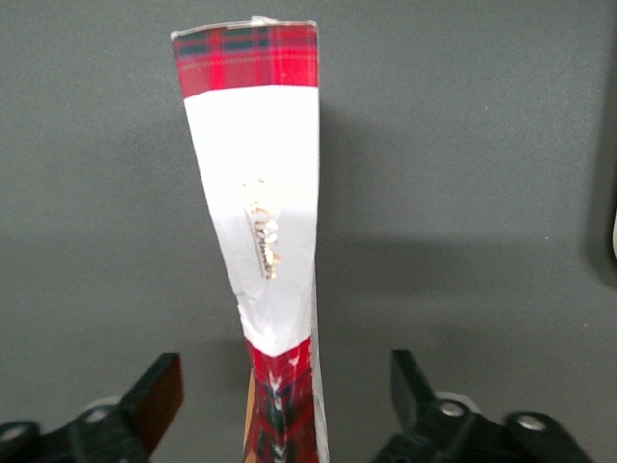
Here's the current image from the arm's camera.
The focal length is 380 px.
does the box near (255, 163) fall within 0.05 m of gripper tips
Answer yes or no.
no
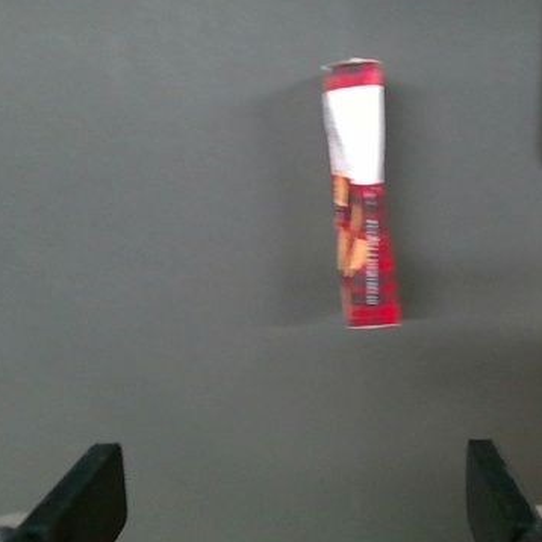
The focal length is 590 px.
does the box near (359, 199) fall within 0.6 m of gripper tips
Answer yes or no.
yes
